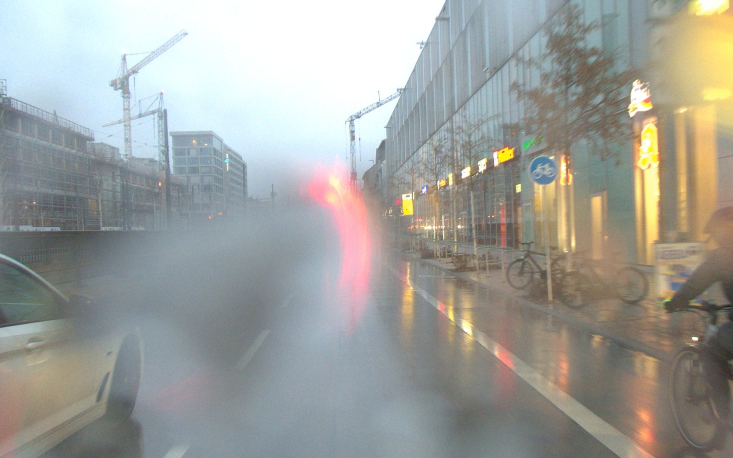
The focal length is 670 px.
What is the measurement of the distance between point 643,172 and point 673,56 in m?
1.66

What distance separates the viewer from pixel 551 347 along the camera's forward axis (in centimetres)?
1369

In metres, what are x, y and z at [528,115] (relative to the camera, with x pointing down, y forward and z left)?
(-2.51, 15.49, -3.75)

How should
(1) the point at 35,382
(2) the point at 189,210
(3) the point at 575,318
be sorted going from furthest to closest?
(2) the point at 189,210, (3) the point at 575,318, (1) the point at 35,382

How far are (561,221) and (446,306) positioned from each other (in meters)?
28.8

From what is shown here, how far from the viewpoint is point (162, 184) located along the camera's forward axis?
44.2 metres

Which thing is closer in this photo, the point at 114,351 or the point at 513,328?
the point at 114,351

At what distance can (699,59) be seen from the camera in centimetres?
907

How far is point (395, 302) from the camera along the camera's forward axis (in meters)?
42.5

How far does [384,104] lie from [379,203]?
5958 millimetres

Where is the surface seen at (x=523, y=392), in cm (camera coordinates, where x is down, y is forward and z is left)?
(319, 1366, -321)

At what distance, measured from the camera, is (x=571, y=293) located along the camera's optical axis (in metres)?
13.8

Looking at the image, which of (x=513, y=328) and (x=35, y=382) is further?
(x=513, y=328)

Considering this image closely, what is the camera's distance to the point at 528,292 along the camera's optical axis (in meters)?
15.2

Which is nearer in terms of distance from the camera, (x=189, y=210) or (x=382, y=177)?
(x=382, y=177)

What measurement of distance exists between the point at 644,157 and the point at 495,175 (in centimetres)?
489

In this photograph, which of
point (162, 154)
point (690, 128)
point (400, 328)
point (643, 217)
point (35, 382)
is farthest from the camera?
point (162, 154)

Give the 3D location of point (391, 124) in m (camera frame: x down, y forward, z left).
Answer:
(-6.28, 42.10, -1.57)

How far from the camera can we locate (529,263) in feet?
54.8

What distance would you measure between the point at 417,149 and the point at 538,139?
28483 mm

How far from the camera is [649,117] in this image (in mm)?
8744

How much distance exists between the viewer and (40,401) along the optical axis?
3.87 m

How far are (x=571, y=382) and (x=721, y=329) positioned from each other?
10430 millimetres
